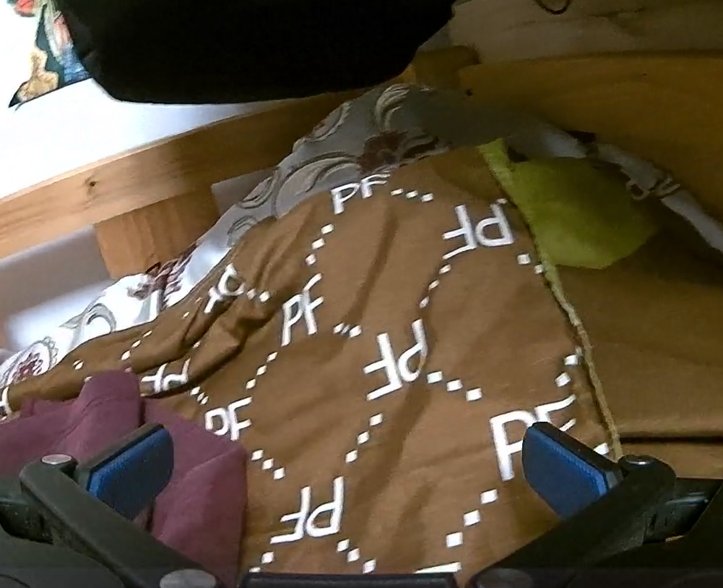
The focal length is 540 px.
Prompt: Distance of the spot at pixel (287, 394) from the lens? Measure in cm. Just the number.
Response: 25.0

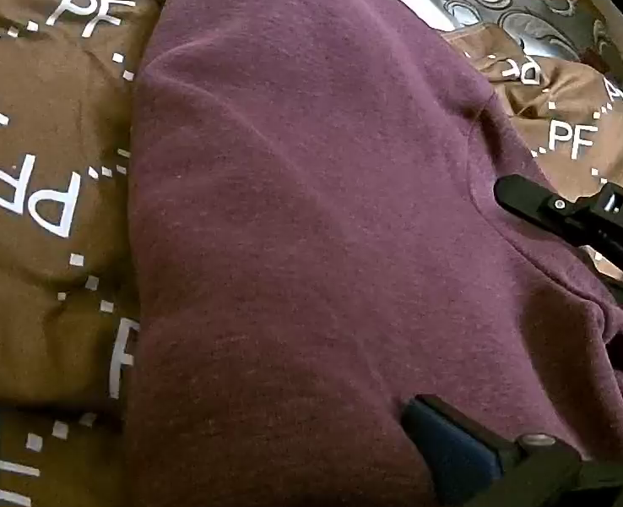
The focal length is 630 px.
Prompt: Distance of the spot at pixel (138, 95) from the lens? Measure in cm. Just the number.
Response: 21.4

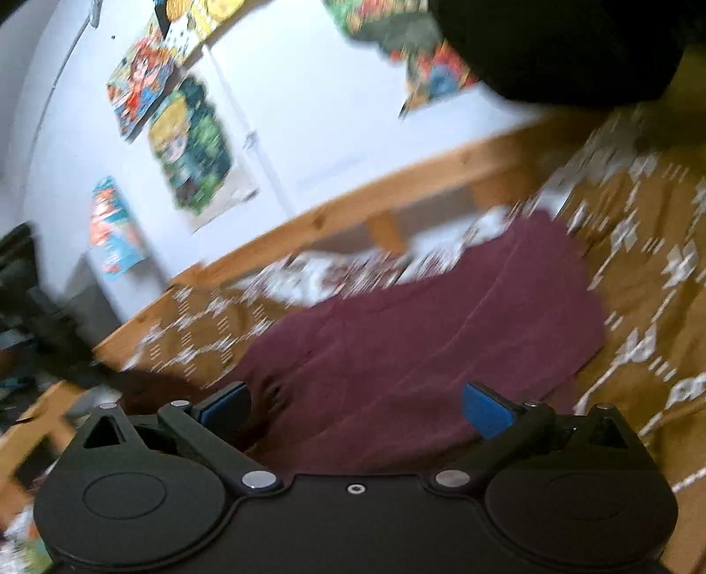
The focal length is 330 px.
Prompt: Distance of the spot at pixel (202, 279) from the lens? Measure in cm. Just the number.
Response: 75.5

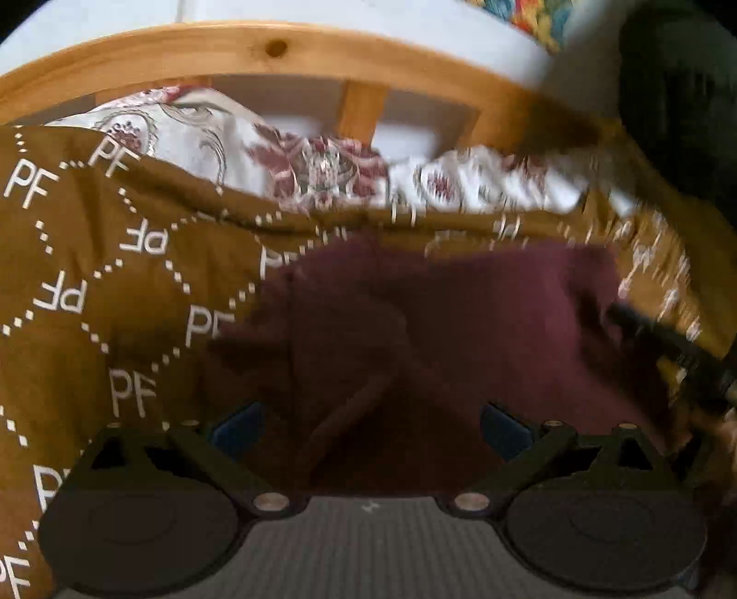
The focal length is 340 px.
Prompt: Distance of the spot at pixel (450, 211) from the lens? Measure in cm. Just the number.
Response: 28.9

